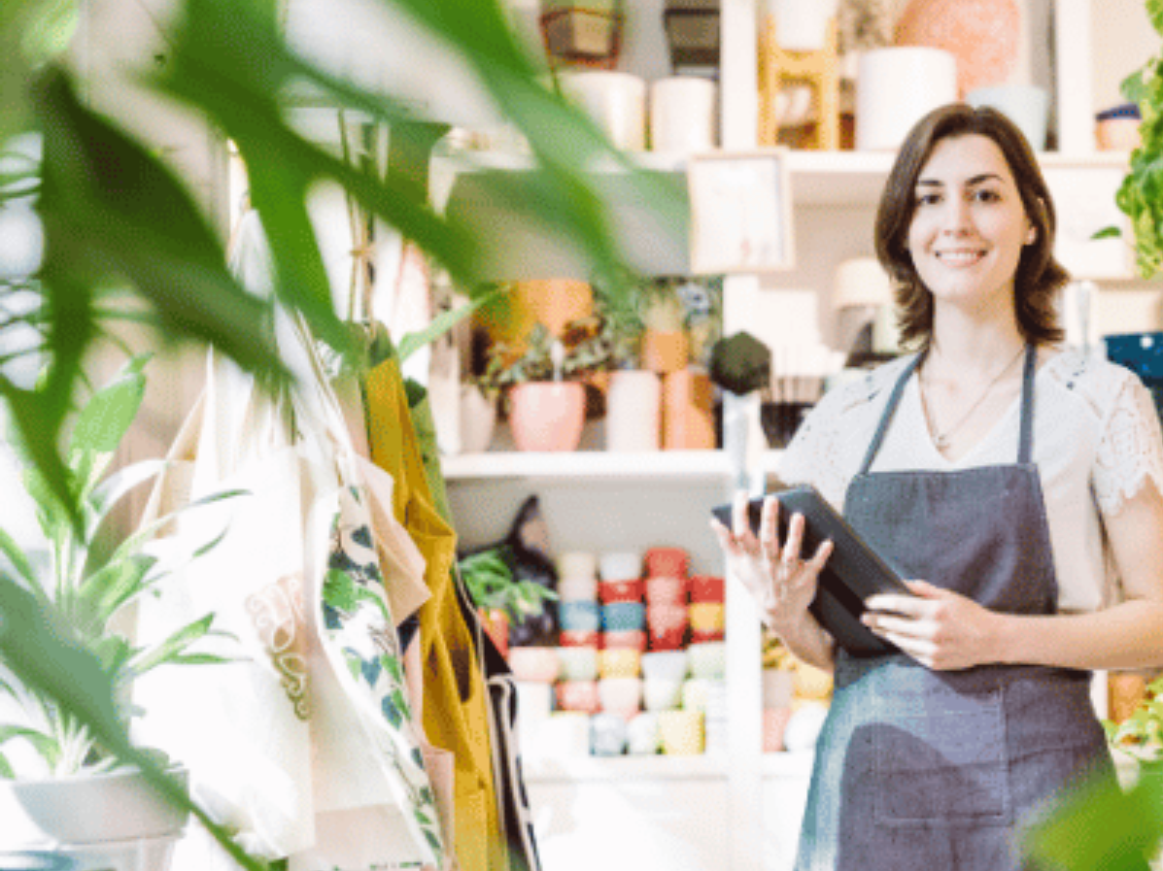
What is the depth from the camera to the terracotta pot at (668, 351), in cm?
260.4
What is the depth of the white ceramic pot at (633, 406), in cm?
257.2
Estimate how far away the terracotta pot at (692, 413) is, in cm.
258.2
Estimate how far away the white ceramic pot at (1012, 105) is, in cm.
256.6
